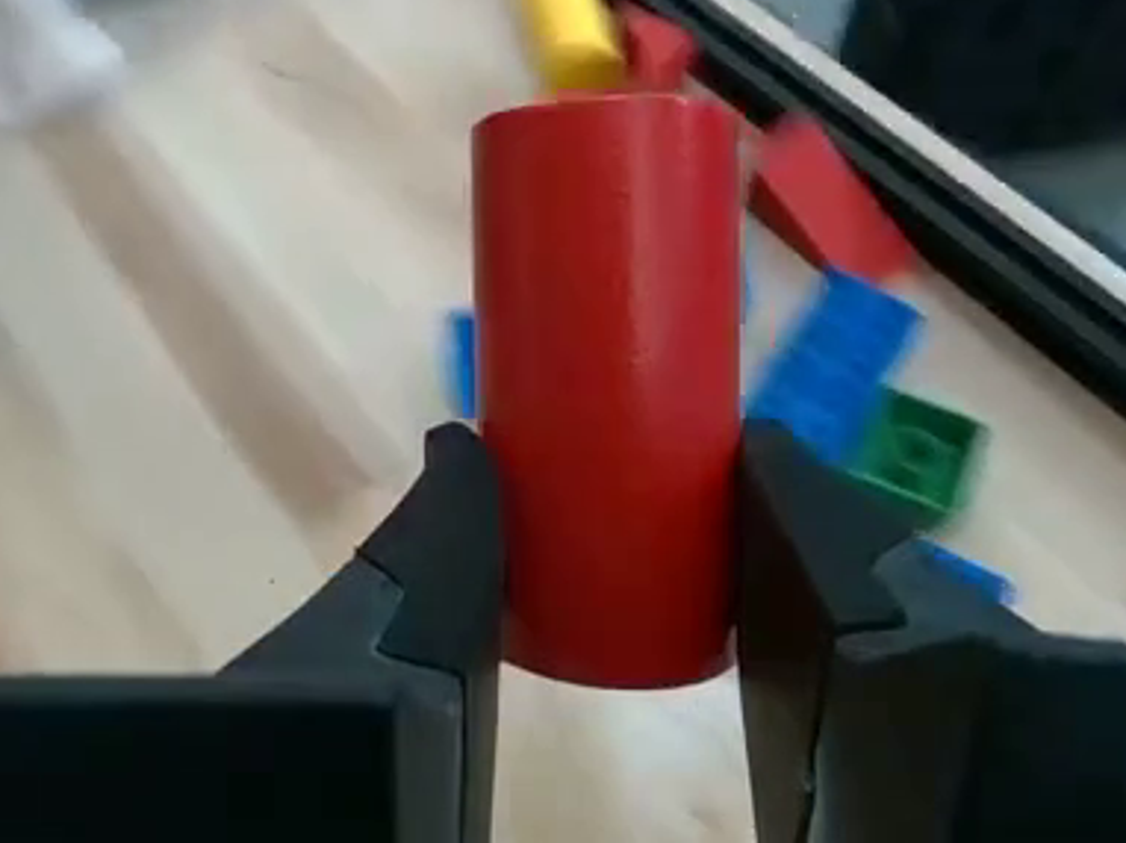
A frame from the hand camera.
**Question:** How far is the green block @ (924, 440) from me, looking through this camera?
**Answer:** Approximately 28.3 centimetres.

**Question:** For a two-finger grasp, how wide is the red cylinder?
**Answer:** Close to 2.6 centimetres.

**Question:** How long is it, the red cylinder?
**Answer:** Best guess, 5.7 centimetres.

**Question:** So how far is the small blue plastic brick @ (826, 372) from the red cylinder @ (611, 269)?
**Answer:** Close to 22.5 centimetres.

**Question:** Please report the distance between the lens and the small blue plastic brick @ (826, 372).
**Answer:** Its depth is about 29.6 centimetres.

